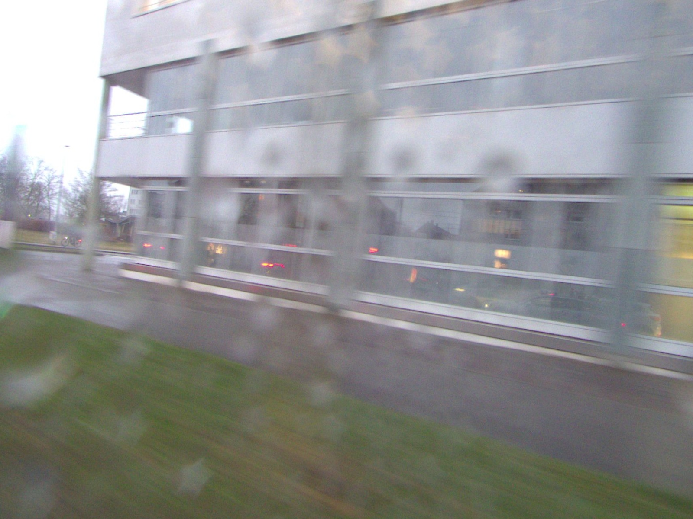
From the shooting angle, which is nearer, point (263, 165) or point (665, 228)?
point (665, 228)

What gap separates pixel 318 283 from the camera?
2.55 metres

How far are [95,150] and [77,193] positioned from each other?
3303 cm

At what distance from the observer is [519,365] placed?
23.9ft

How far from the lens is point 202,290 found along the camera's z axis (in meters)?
12.0

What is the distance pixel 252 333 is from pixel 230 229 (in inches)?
239

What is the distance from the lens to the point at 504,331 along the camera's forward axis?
817cm

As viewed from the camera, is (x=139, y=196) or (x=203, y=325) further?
(x=139, y=196)

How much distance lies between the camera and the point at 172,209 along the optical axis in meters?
13.4

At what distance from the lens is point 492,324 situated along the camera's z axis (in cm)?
862

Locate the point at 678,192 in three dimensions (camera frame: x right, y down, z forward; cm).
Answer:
(567, -110, 764)

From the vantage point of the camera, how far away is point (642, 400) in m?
5.34

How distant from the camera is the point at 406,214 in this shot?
32.2 feet

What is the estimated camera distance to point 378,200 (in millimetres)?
10707

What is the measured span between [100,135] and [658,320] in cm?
1695

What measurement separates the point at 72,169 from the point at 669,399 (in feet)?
163

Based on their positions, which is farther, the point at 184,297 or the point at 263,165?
the point at 263,165

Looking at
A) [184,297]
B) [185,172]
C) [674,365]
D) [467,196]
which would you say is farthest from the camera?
[185,172]

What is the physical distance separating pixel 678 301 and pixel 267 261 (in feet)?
28.4

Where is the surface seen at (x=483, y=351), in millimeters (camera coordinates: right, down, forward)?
(2352, 1545, 7478)

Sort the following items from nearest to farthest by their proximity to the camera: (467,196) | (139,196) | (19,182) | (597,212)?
(19,182) → (597,212) → (467,196) → (139,196)

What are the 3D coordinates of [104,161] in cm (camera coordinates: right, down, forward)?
(-866, -338, 1493)

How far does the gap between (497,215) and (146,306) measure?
729cm
